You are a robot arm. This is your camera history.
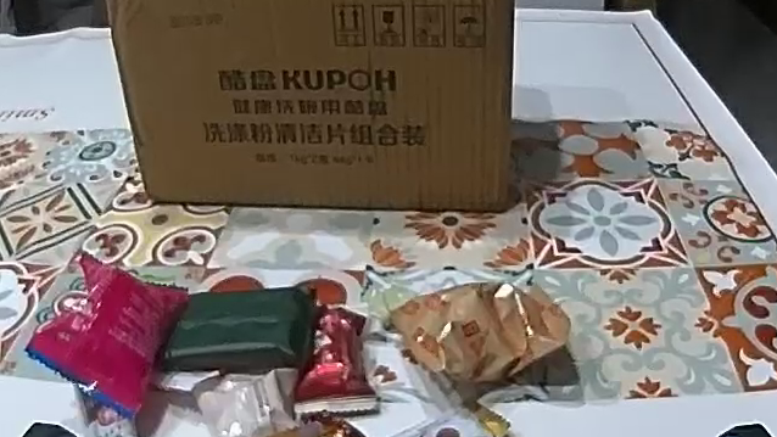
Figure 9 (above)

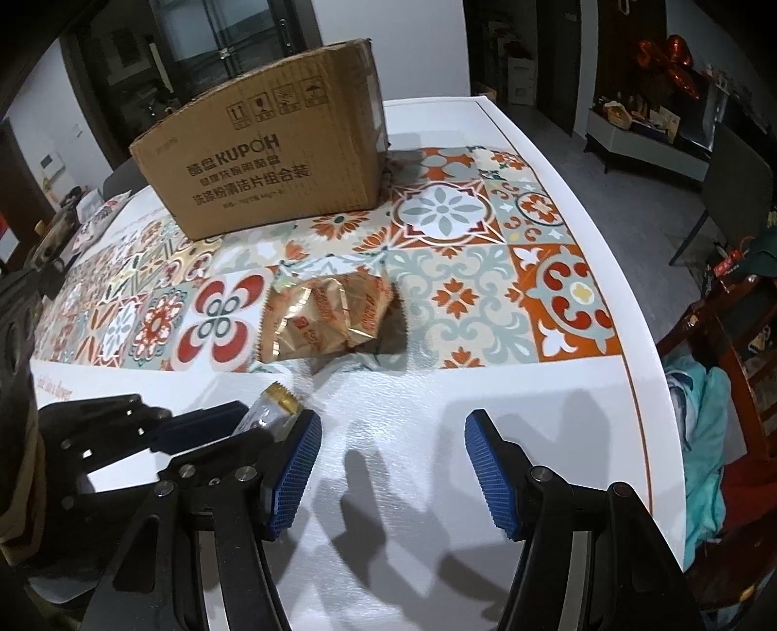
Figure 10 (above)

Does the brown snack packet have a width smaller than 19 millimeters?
no

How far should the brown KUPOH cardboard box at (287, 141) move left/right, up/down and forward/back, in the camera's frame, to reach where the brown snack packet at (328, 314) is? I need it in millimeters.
right 49 millimeters, down 140 millimeters, back 35 millimeters

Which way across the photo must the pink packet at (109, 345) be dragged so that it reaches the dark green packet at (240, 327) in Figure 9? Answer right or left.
right

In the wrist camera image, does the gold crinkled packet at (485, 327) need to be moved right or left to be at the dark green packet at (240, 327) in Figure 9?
left

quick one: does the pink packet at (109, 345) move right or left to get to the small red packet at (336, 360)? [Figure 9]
right

